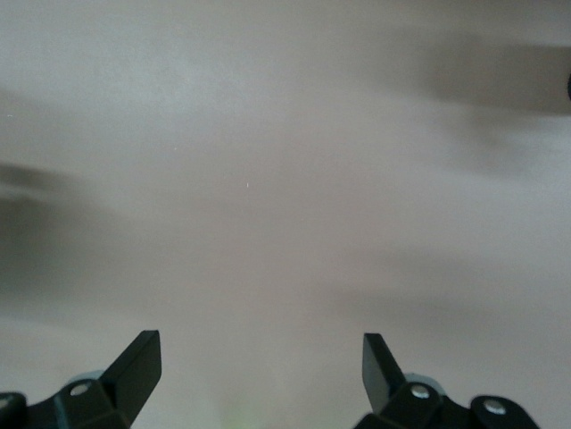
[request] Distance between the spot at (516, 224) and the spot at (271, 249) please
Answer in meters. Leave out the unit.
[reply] 0.401
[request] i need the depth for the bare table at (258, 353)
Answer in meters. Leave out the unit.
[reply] 0.620
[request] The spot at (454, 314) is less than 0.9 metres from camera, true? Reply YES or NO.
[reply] YES
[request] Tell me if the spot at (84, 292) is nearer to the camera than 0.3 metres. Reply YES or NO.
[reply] NO
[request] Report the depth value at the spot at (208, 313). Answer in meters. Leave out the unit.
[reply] 0.610
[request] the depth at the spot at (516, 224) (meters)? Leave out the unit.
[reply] 0.555
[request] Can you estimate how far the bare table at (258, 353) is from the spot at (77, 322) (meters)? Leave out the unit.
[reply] 0.336
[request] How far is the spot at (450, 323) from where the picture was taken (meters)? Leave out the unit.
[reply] 0.593
